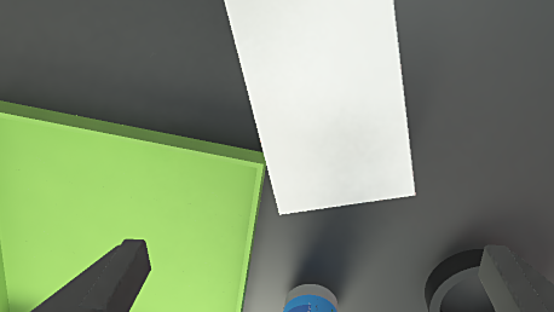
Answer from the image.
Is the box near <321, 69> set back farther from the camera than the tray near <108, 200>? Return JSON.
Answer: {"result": false}
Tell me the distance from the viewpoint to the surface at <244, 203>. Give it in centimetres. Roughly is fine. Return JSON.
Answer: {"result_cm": 37}
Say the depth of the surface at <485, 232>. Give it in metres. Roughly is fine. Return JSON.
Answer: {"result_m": 0.35}
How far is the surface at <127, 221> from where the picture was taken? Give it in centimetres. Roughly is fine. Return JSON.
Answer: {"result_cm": 39}
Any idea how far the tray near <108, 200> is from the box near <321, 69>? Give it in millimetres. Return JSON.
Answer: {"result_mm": 234}
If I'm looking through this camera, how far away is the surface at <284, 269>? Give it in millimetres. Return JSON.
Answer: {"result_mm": 396}
